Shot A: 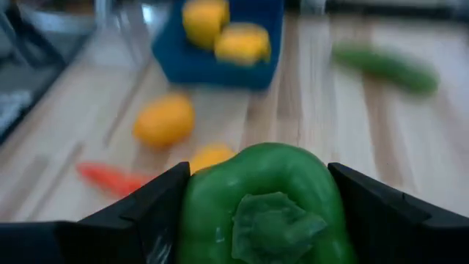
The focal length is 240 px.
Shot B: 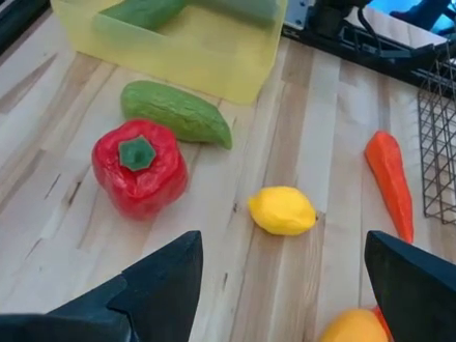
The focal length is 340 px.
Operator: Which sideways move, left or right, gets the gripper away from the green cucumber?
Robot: Right
